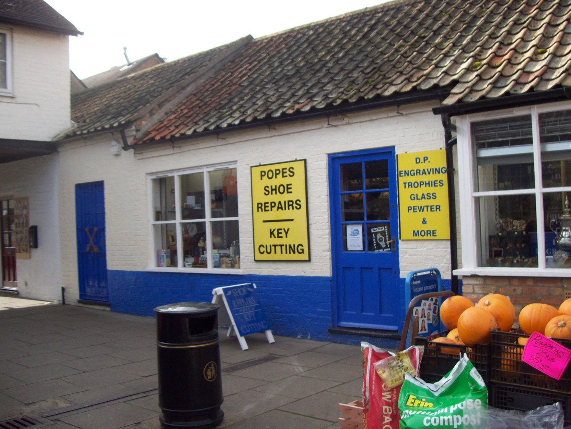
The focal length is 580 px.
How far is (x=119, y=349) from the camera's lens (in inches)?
327

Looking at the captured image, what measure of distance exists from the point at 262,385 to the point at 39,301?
29.8 ft

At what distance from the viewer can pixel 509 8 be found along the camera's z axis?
27.0 feet

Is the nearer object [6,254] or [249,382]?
[249,382]

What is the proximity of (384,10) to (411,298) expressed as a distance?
20.8 ft

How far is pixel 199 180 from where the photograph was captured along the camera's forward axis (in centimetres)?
1011

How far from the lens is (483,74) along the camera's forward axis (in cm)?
681

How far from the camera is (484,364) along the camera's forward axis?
3.92m

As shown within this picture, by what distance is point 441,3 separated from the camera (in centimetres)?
947

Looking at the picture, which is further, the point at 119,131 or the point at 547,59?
the point at 119,131

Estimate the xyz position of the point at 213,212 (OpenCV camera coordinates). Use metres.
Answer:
(-1.21, -0.04, 9.88)

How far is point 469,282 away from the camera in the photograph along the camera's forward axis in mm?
6636

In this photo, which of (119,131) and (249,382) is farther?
(119,131)

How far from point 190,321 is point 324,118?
13.2ft

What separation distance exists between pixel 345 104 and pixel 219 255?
11.6 feet

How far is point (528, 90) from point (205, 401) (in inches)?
176

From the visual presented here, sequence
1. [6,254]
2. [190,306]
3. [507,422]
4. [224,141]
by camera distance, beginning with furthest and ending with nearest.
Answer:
[6,254] → [224,141] → [190,306] → [507,422]

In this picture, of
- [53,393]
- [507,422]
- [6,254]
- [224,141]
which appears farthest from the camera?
[6,254]

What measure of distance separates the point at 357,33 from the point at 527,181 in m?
4.80

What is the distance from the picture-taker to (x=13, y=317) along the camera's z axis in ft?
37.1

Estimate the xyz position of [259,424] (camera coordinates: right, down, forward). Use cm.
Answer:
(-23, 184, 516)

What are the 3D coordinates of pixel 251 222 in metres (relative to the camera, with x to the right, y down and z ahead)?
(-0.52, 0.12, 9.10)

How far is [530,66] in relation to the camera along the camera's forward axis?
6.52m
